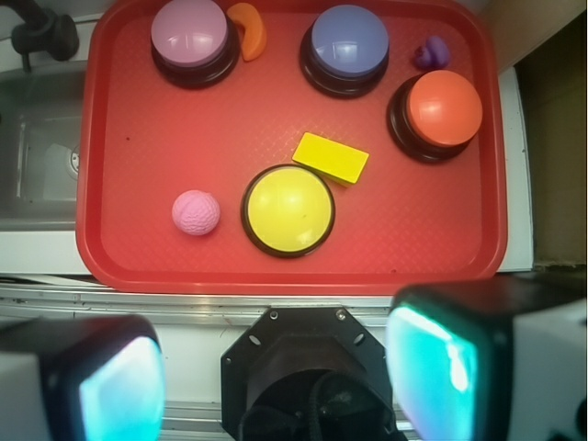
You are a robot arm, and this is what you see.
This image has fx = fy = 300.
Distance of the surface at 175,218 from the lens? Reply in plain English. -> About 10.2 inches from the camera.
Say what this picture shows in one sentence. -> A robot gripper's camera looks down at a red tray holding four colorful round buttons and a few small objects.
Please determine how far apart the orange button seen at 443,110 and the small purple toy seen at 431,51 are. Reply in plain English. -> Straight line: 2.9 inches.
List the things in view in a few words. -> Red tray, four round buttons, yellow block, pink ball, orange curved piece, small purple object, sink, faucet, gripper.
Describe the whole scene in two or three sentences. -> A red tray holds pink, blue, orange and yellow round buttons with dark bases, along with a yellow block, a pink textured ball, a curved orange piece and a small purple object. Part of a grey sink with a dark faucet is visible on the left. The gripper's black mount and two jaws with glowing bluish-green surfaces are at the bottom.
